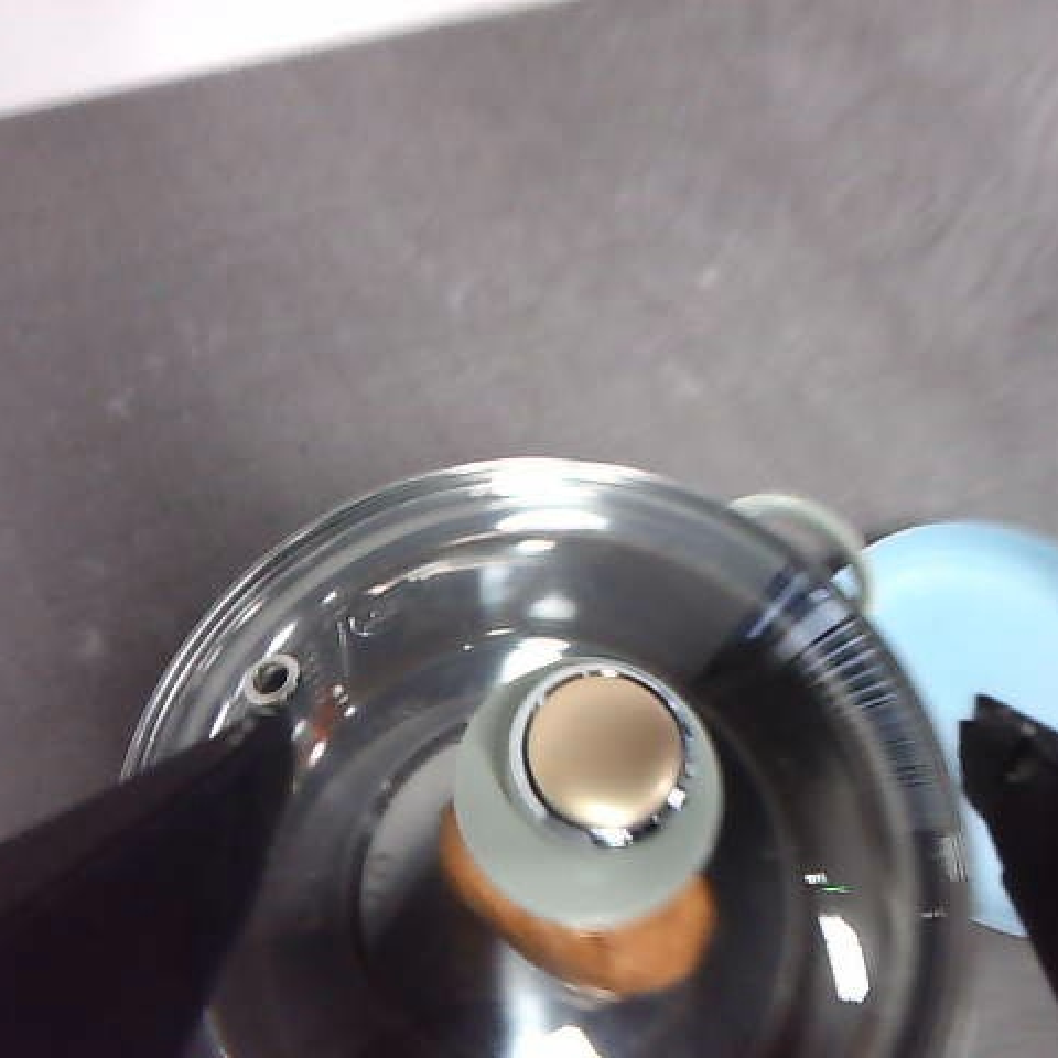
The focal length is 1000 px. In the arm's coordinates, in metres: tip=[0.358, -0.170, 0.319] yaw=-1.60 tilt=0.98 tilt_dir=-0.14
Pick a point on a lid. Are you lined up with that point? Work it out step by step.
Lid: at (622, 805)
Going straight down, the gripper lands at: (517, 1039)
Error right in the image ≈ 0.015 m
Error up in the image ≈ 0.030 m
Image right, in the arm's axes = (cos(yaw), sin(yaw)) = (cos(-1.60), sin(-1.60)) = (-0.029, -1.000)
Image up, in the arm's axes = (-sin(yaw), cos(yaw)) = (1.000, -0.029)
Move = error right × image right + error up × image up = 0.015 × (-0.029, -1.000) + 0.030 × (1.000, -0.029) = (0.030, -0.016) m
Target = tip + move = (0.358, -0.170) + (0.030, -0.016) = (0.388, -0.186) m
Distance to move = √(0.030² + (-0.016)²) = 0.034 m
Lined up (within 0.02 m)? 0.034 ≥ 0.02, so no
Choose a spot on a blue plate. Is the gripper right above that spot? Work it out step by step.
Blue plate: at (984, 607)
Going straight down, the gripper lands at: (517, 1039)
Error right in the image ≈ 0.227 m
Error up in the image ≈ 0.207 m
Image right, in the arm's axes = (cos(yaw), sin(yaw)) = (cos(-1.60), sin(-1.60)) = (-0.029, -1.000)
Image up, in the arm's axes = (-sin(yaw), cos(yaw)) = (1.000, -0.029)
Move = error right × image right + error up × image up = 0.227 × (-0.029, -1.000) + 0.207 × (1.000, -0.029) = (0.200, -0.233) m
Target = tip + move = (0.358, -0.170) + (0.200, -0.233) = (0.558, -0.403) m
Distance to move = √(0.200² + (-0.233)²) = 0.307 m
Lined up (within 0.02 m)? 0.307 ≥ 0.02, so no
